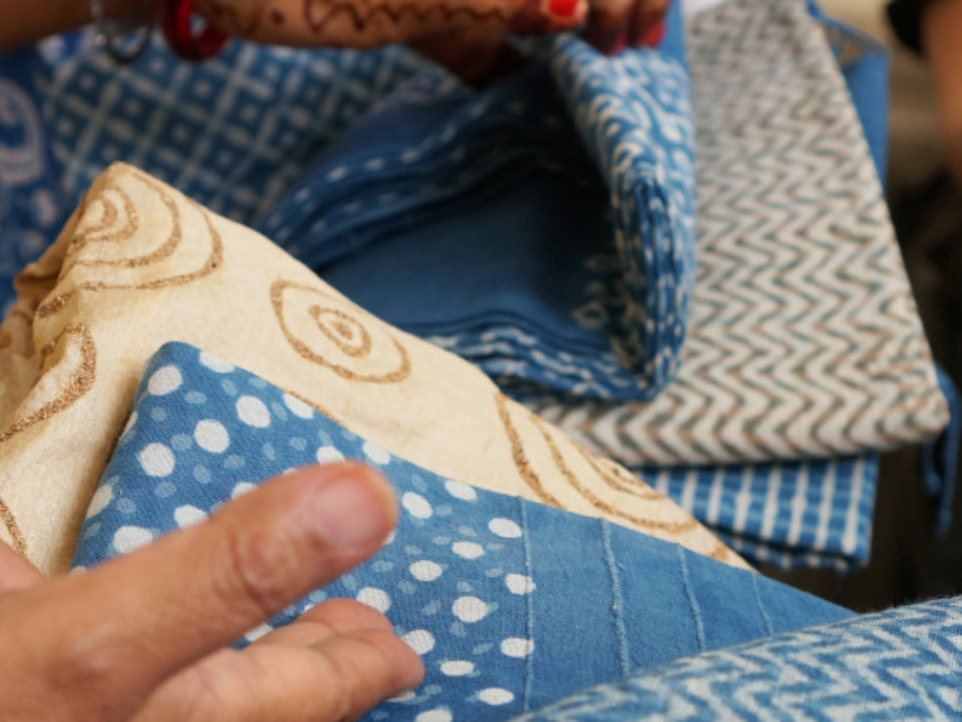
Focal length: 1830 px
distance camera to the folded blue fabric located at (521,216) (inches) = 24.2
